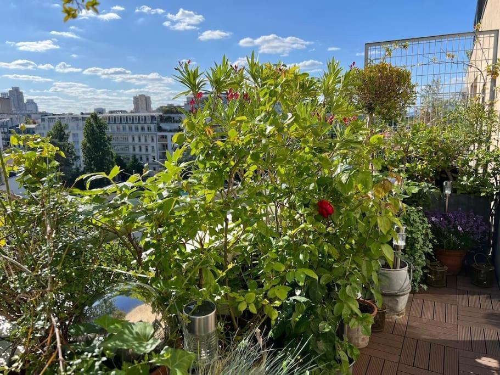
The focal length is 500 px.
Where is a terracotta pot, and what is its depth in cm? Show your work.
Pixel: (357, 330)
Opposite edges: (353, 345), (369, 301)
Apparent size = √((369 − 353)² + (345 − 301)²) = 47 px
Actual size ≈ 22.7 cm
Distance from the camera = focal length × actual size / apparent size = 500 × 22.7 / 47 = 241.5 cm
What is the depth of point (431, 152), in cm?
359.0
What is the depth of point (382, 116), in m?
4.27
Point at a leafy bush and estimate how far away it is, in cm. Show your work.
Pixel: (416, 243)
Opposite edges: (415, 207), (419, 288)
Apparent size = √((419 − 415)² + (288 − 207)²) = 81 px
Actual size ≈ 48.1 cm
Distance from the camera = focal length × actual size / apparent size = 500 × 48.1 / 81 = 296.9 cm
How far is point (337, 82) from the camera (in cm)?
188.1
